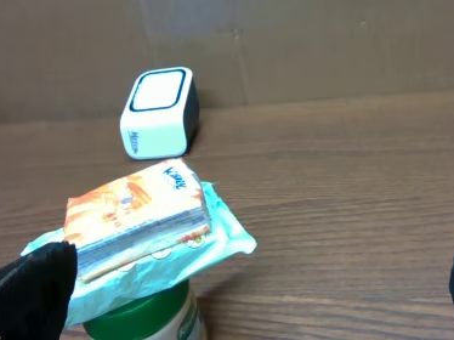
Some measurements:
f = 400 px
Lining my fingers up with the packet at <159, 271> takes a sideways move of 57 mm left.
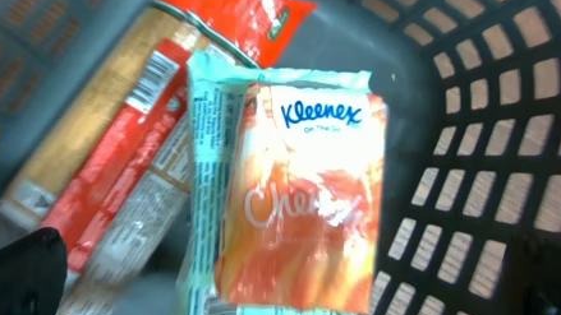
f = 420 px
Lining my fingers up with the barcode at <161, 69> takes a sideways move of 62 mm left.
